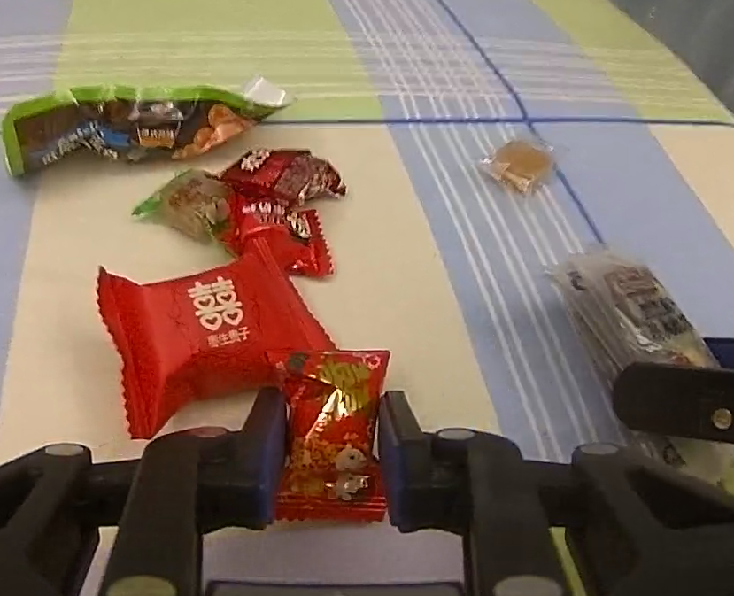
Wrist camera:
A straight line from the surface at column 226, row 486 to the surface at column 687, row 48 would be 1101 mm long.
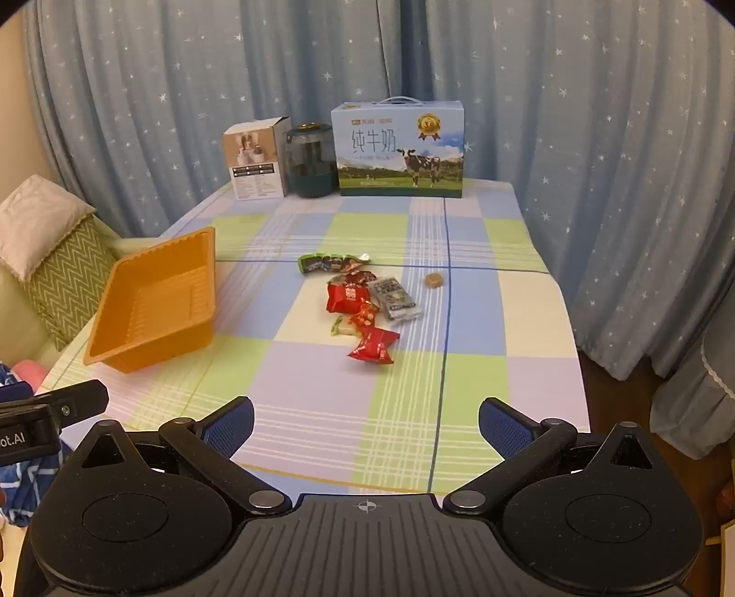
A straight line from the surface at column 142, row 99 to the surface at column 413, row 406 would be 1291 mm long.
